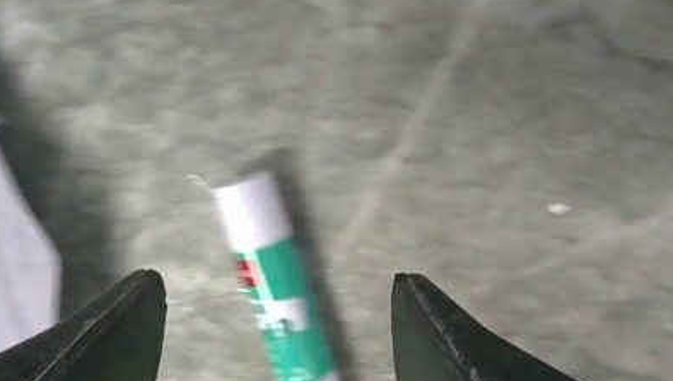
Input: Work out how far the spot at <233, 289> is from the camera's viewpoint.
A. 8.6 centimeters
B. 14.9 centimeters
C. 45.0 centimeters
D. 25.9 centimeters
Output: D. 25.9 centimeters
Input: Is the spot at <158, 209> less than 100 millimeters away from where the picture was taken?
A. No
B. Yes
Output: A. No
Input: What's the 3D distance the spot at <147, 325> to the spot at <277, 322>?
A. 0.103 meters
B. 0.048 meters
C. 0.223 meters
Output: A. 0.103 meters
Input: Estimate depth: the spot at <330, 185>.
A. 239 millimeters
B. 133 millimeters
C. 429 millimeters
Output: A. 239 millimeters
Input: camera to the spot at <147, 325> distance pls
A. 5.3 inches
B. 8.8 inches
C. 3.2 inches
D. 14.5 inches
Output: A. 5.3 inches
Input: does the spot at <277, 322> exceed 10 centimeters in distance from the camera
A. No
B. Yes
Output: B. Yes
